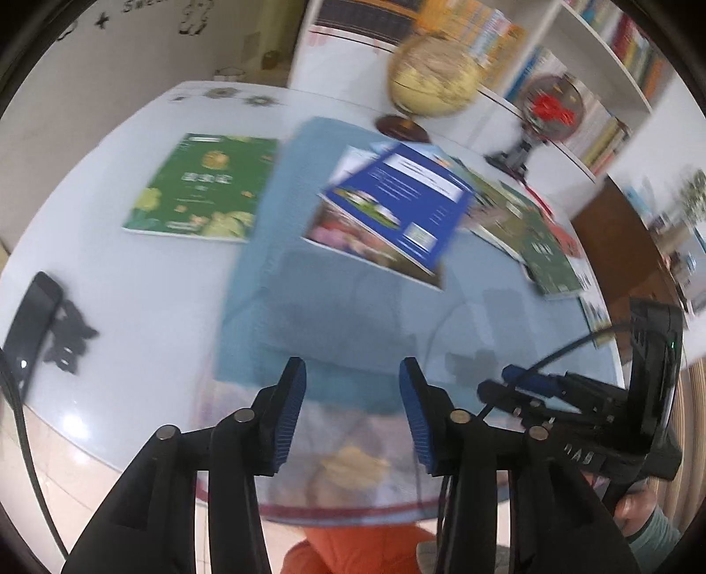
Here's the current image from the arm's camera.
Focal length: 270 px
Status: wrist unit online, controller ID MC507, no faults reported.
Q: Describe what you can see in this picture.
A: A black gripper is held over a white table with a blue covering and several books on it, with shelves full of books behind.
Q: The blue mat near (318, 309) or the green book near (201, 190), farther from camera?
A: The green book
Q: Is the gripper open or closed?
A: It is open.
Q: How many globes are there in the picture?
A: There is one globe.
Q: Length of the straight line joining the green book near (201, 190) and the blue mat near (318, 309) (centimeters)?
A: Approx. 21.6 centimetres
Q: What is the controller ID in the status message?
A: The controller ID is MC507.
